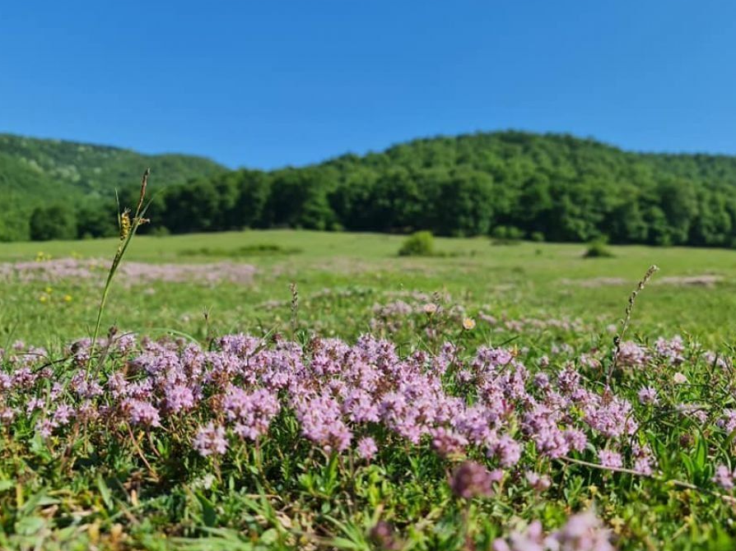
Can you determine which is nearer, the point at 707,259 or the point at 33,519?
the point at 33,519

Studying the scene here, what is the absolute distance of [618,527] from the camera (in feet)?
6.69

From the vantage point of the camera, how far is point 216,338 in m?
4.24

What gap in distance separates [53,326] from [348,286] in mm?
7703

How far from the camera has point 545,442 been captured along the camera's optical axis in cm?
230

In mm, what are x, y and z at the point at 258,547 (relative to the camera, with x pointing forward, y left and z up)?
(1905, 381, -946)

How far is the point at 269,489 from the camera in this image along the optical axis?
2.32 metres

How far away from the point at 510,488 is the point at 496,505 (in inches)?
5.1

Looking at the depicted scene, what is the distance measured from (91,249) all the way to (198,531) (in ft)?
166

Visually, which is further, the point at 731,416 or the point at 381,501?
the point at 731,416

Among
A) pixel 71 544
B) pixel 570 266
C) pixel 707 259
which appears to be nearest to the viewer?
pixel 71 544

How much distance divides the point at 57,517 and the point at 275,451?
2.85ft

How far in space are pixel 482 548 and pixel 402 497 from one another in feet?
1.52

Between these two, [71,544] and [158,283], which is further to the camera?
[158,283]

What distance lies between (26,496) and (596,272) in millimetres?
38714

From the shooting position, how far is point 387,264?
37.9m

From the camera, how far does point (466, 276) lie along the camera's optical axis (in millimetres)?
28968

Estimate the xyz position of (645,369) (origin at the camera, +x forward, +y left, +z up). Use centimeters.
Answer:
(389, -199, -68)

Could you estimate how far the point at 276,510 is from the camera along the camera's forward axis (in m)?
2.26

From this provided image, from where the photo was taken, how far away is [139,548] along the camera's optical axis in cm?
196

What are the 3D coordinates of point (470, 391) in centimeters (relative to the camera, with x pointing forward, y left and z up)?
(321, -60, -68)

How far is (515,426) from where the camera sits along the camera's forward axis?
2263 millimetres

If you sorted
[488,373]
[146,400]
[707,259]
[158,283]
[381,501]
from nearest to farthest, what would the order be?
1. [381,501]
2. [146,400]
3. [488,373]
4. [158,283]
5. [707,259]
